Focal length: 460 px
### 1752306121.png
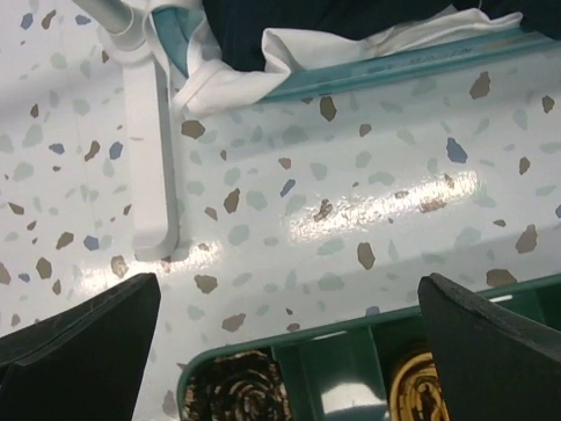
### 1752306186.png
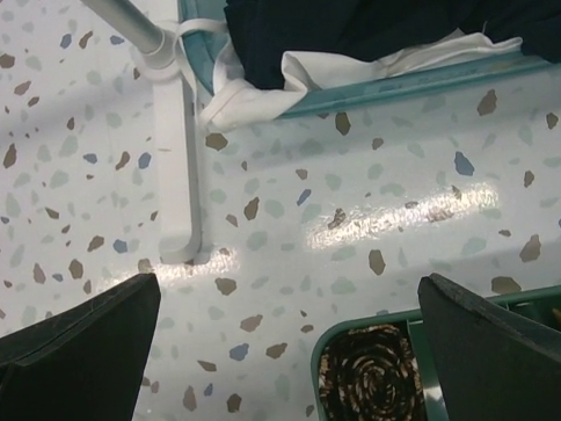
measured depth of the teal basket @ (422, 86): 30 cm
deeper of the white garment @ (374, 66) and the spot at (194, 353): The spot at (194, 353)
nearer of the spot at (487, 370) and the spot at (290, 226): The spot at (487, 370)
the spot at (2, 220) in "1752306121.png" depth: 41 cm
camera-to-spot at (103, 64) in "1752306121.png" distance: 41 cm
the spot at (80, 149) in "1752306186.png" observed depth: 44 cm
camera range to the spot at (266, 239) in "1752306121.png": 36 cm
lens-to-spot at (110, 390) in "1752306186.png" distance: 11 cm
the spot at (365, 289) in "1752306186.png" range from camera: 36 cm
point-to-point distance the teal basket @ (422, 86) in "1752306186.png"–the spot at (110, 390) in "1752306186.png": 26 cm
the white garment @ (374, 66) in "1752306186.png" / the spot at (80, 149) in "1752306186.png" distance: 29 cm
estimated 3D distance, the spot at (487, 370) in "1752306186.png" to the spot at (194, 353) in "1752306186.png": 33 cm
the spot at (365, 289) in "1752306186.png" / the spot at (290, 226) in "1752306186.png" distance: 8 cm
